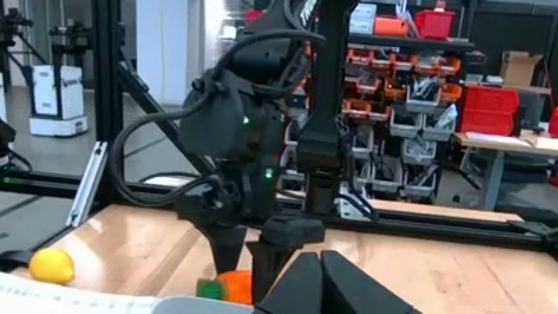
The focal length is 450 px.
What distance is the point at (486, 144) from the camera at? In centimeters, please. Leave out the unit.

216.0

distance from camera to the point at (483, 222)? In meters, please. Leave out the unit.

0.778

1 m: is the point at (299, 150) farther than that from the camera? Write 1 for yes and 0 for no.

0

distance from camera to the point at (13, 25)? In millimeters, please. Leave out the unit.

3694

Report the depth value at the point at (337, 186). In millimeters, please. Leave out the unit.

725

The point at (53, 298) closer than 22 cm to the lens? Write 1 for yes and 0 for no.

0

